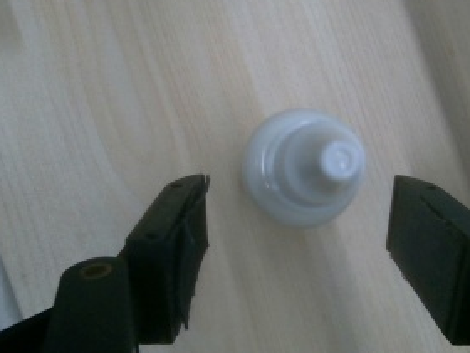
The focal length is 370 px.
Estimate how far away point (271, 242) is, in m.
0.141
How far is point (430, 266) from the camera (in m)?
0.083
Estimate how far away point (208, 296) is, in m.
0.140
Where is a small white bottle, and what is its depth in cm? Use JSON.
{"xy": [306, 157], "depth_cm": 14.2}
